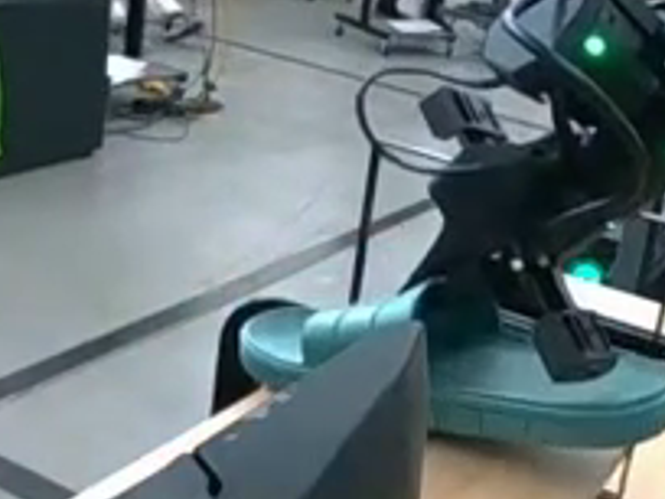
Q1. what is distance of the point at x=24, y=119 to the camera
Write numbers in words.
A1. Three hundred eighty centimetres

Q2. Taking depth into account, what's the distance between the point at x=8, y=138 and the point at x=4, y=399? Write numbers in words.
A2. One hundred fifty centimetres

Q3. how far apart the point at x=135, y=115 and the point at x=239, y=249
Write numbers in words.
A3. One hundred fifty-four centimetres

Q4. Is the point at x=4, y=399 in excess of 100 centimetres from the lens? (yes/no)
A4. Yes

